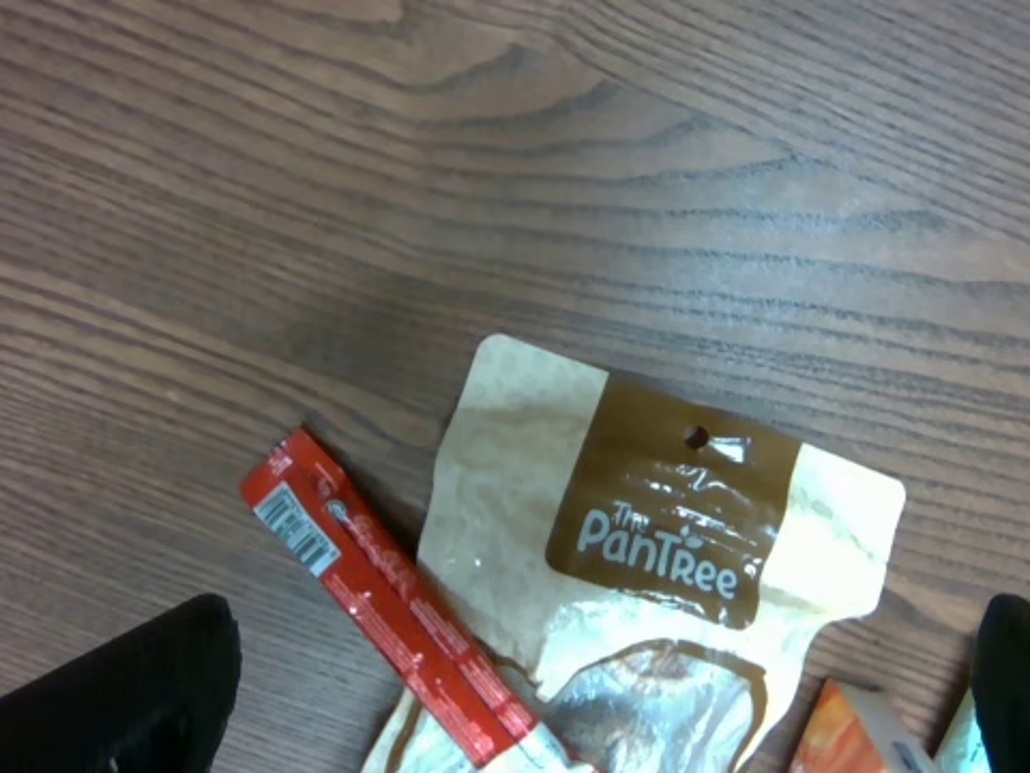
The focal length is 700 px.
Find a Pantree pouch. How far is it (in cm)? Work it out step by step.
Position in the image: (651, 540)
Edges: (430, 511), (810, 641)
Apparent span = sqrt((810 - 430)**2 + (641 - 511)**2) = 402 px
Actual span ~ 13.4 cm
Depth = focal length * actual span / apparent span = 700 * 13.4 / 402 = 23.3 cm
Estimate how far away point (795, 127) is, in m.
0.223
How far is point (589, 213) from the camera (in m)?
0.226
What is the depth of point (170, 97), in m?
0.217
